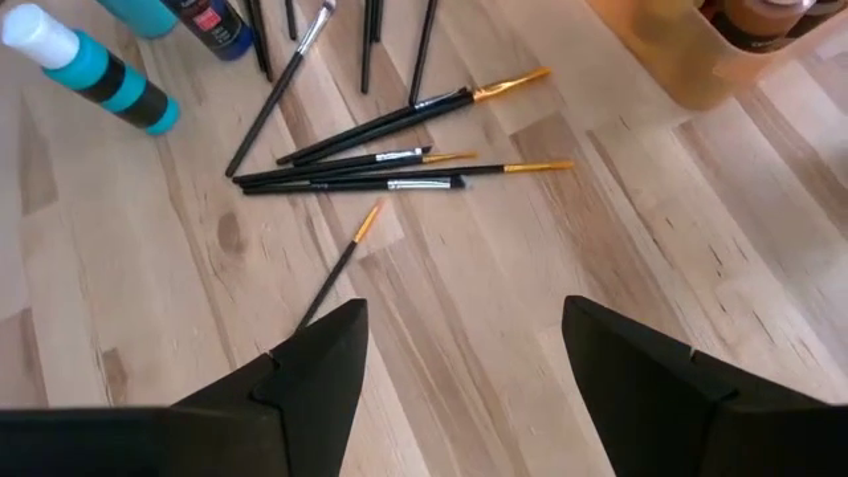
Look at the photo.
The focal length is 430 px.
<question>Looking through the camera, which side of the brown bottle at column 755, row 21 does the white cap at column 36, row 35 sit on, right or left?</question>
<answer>left</answer>
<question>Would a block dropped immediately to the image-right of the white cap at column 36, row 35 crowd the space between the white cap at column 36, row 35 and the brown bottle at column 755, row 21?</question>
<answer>yes</answer>
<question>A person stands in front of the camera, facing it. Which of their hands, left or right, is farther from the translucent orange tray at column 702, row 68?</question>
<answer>right</answer>
